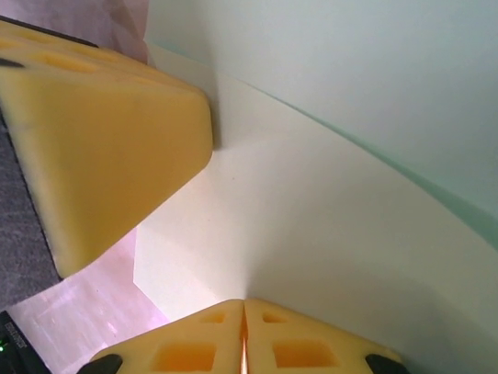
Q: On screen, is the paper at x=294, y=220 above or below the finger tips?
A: above
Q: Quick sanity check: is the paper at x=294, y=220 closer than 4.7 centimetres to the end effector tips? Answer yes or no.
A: yes
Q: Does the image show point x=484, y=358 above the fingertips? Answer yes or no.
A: no
